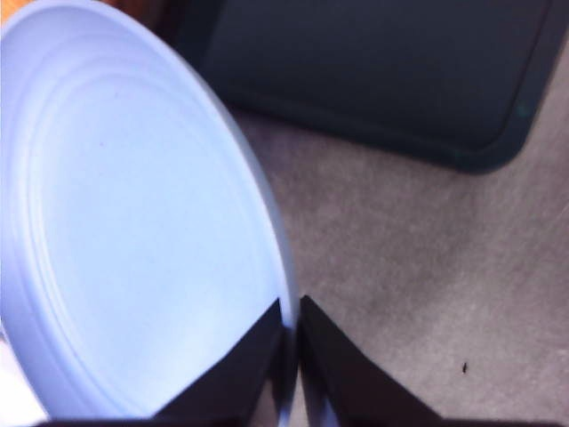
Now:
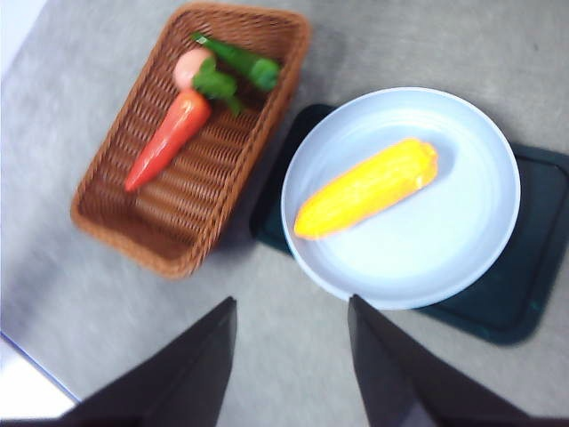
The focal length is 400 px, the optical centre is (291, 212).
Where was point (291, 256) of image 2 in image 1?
hidden
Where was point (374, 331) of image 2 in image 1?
on the gripper
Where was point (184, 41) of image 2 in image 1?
out of view
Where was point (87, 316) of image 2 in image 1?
out of view
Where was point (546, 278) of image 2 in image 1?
[537, 75]
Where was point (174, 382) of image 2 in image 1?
on the gripper
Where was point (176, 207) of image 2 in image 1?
hidden
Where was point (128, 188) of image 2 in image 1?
out of view
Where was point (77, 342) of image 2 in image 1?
out of view
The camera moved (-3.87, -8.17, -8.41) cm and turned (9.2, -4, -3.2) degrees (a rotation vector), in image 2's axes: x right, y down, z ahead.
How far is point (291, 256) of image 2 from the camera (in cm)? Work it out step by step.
Same point in image 1: hidden, so can't triangulate
Depth: about 38.4 cm
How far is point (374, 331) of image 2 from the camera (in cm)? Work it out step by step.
Same point in image 1: it moves with the camera, so can't triangulate
Depth: about 9.5 cm
